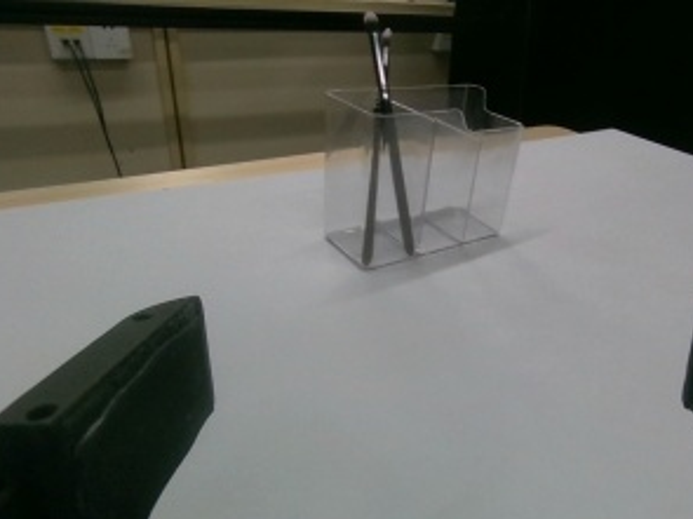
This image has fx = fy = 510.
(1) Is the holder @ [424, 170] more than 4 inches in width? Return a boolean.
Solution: True
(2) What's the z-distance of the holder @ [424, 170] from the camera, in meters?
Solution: 0.315 meters.
